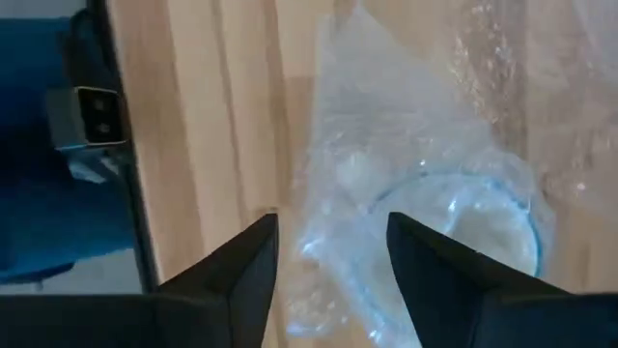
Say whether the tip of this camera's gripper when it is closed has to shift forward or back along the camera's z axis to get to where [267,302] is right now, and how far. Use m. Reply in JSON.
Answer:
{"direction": "back", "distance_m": 0.022}

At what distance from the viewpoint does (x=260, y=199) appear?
10.06 inches

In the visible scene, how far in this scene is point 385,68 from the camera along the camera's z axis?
226 mm

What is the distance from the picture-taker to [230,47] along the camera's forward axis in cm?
24.0

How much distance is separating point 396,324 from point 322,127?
6.71 inches

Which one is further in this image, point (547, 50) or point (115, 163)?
point (115, 163)

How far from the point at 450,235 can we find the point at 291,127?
0.147m

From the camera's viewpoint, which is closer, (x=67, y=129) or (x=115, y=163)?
(x=67, y=129)

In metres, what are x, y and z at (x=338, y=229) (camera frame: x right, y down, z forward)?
(0.024, 0.043, 0.250)

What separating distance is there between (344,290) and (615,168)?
0.699 ft

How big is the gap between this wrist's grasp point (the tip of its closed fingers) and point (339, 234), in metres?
0.146

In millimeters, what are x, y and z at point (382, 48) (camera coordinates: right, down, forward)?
(54, -91, 224)

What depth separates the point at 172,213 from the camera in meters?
0.269

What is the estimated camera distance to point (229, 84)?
0.245m

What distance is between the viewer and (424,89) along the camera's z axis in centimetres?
22.5

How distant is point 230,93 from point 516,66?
207 mm

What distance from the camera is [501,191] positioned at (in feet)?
0.748

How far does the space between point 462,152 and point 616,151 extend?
0.330ft

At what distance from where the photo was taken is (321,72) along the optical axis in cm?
23.3

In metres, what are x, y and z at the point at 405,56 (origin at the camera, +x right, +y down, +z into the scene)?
(0.069, -0.085, 0.223)

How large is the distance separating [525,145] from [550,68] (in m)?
0.054

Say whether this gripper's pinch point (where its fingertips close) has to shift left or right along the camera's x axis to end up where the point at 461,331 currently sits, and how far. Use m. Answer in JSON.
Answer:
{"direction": "right", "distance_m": 0.022}

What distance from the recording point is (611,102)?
0.686 ft

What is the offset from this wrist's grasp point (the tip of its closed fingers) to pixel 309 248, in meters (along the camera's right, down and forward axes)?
(-0.010, 0.042, 0.147)
